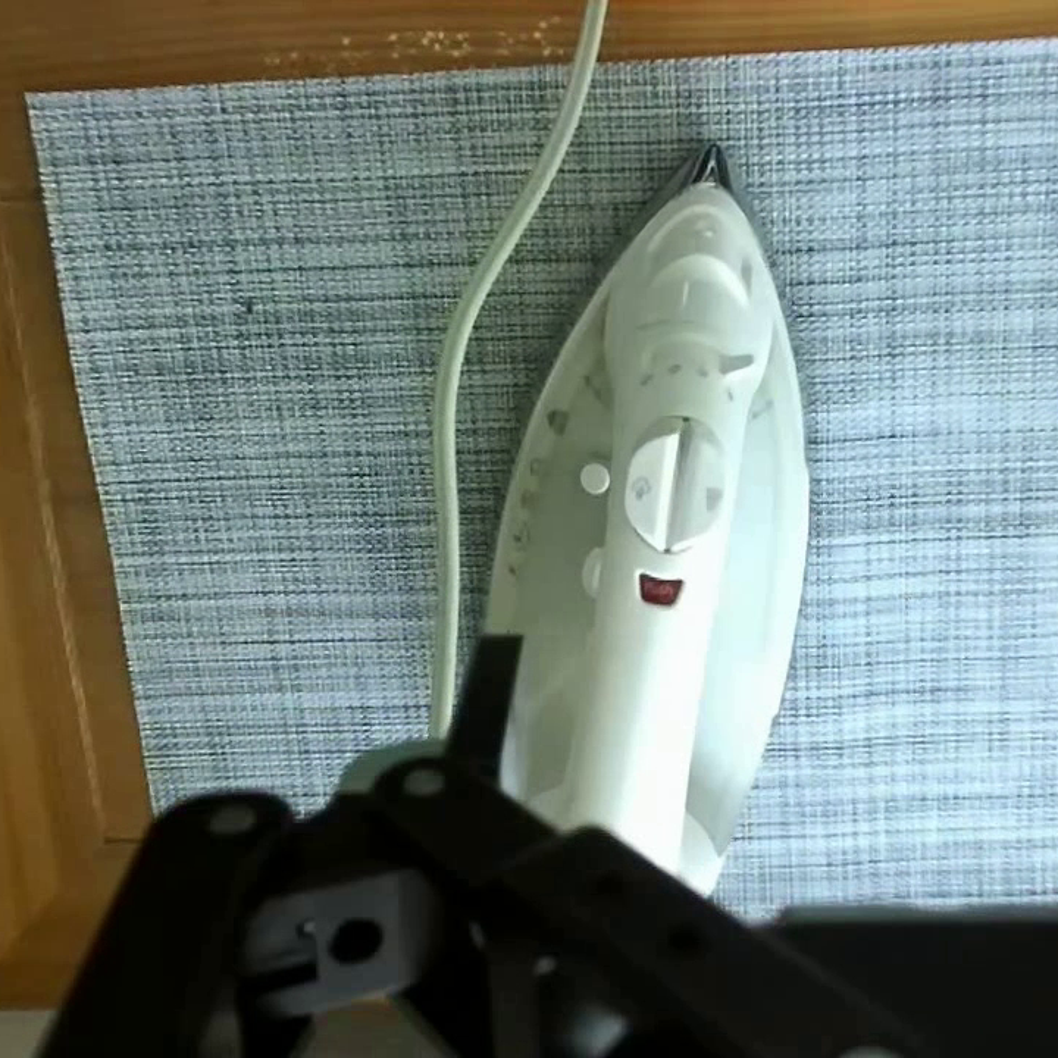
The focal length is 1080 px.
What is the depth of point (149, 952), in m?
0.089
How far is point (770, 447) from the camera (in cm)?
35.7
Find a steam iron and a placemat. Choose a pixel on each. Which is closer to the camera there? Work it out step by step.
Steam iron: pixel (651, 566), depth ≈ 28.1 cm
Placemat: pixel (1021, 425), depth ≈ 39.8 cm
Depths: 28.1 < 39.8
Answer: steam iron
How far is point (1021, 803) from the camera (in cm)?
43.2
